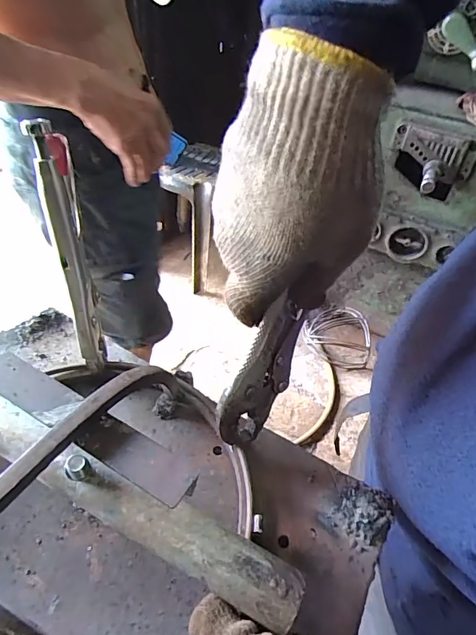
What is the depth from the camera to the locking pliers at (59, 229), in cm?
29.8
